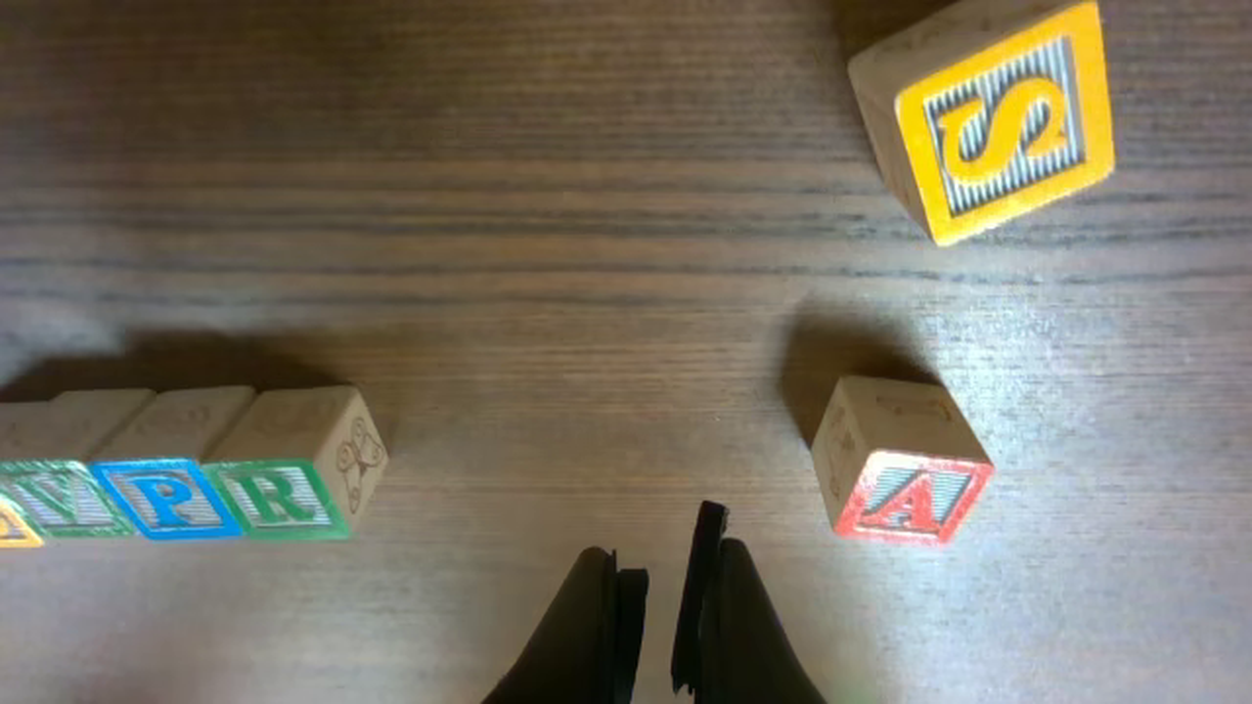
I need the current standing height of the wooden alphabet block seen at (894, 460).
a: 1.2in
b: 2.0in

a

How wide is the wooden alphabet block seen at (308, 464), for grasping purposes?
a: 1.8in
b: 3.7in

a

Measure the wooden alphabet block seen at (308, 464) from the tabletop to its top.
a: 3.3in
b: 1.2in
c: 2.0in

b

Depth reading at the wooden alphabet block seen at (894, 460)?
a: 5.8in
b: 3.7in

a

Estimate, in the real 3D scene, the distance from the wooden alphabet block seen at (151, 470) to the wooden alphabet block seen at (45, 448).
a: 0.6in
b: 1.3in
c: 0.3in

b

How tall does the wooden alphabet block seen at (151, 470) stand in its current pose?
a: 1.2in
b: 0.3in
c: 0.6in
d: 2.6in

a

